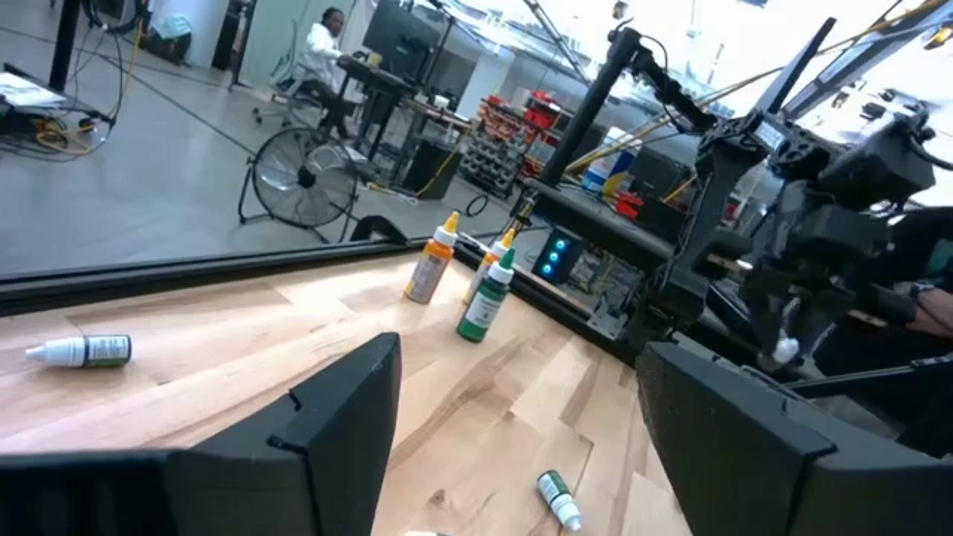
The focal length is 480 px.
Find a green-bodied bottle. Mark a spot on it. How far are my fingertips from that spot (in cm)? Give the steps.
Where the fingertips would meet: pixel (525, 357), depth: about 11.0 cm
Green-bodied bottle: pixel (495, 285), depth: about 56.3 cm
Ahead = object depth - fingertip depth = 56.3 - 11.0 = 45.3 cm
Right of the fingertips: about 0.7 cm
Down from the fingertips: about -0.6 cm
Distance = sqrt(ahead^2 + right^2 + down^2) = sqrt(45.3^2 + 0.7^2 + (-0.6)^2) = 45.3 cm
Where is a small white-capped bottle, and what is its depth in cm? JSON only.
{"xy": [81, 352], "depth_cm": 29.7}
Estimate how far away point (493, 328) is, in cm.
67.5
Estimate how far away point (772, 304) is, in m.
0.460
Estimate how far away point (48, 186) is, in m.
2.177
